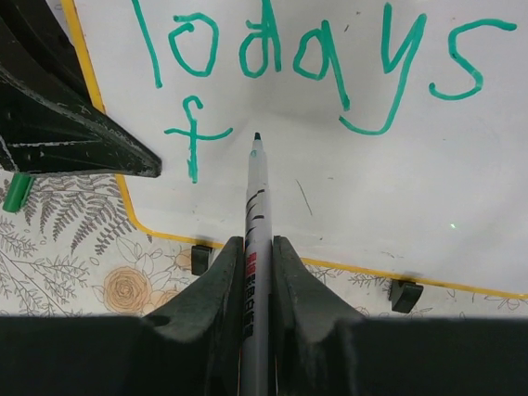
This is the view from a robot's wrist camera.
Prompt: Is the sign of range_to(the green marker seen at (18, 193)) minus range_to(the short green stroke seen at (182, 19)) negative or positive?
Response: positive

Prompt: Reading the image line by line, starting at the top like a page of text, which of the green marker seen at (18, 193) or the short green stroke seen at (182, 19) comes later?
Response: the green marker

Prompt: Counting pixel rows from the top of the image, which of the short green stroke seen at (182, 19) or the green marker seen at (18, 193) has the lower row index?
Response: the short green stroke

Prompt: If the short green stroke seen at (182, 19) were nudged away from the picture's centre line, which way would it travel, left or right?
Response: left

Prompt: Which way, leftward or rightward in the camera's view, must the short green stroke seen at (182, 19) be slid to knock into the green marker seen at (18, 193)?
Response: leftward

